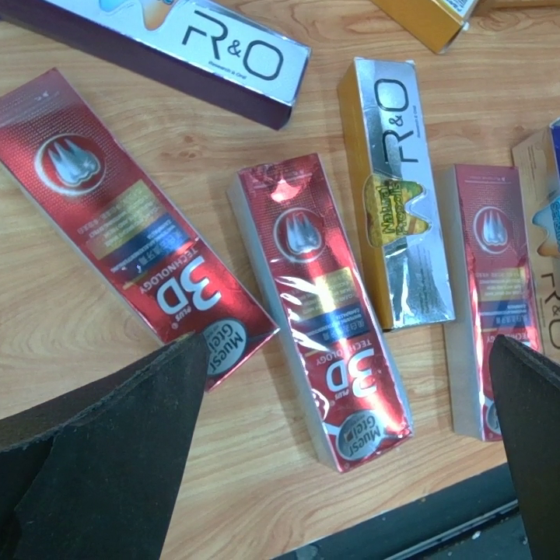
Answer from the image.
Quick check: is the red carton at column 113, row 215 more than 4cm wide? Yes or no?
yes
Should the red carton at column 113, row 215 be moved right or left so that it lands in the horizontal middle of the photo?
right
